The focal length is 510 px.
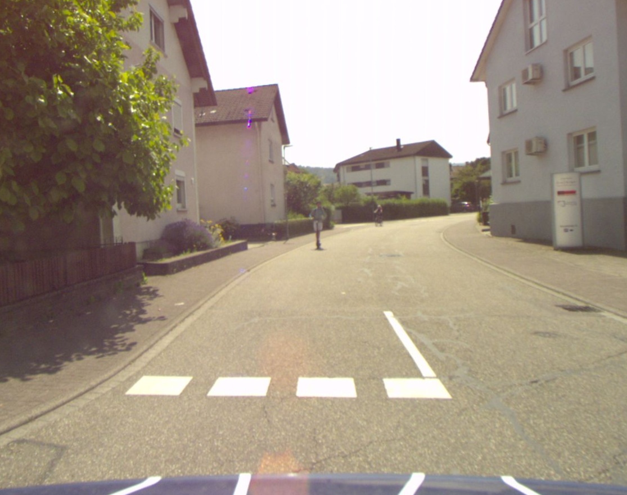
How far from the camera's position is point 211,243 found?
1609 centimetres

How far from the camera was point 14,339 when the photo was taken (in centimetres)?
640

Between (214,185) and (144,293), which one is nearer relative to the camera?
(144,293)

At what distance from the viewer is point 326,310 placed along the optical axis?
8.94 metres

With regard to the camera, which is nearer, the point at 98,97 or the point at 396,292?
the point at 98,97

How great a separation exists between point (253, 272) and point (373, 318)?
6643 millimetres

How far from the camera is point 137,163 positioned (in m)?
7.52

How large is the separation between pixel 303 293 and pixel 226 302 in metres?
1.89

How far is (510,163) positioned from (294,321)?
55.9 feet

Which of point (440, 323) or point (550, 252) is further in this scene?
point (550, 252)

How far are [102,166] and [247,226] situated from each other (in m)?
20.9

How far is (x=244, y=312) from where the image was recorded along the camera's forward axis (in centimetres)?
895

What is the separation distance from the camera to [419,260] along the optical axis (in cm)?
1648

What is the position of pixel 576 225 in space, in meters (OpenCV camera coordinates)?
(7.47, -0.70, 16.16)

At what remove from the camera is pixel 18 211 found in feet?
21.0

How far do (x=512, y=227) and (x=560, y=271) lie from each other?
9.09 metres

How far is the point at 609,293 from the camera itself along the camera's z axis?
1011 cm

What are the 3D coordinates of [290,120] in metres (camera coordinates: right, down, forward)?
(-1.92, -9.02, 35.88)

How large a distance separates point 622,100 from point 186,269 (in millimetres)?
12695

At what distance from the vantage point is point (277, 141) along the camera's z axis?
3431cm

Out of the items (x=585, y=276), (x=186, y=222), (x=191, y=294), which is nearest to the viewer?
(x=191, y=294)

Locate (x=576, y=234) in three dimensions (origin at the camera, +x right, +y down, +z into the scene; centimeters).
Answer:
(749, -43, 1619)

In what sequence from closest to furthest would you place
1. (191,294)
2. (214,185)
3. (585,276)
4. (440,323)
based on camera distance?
1. (440,323)
2. (191,294)
3. (585,276)
4. (214,185)
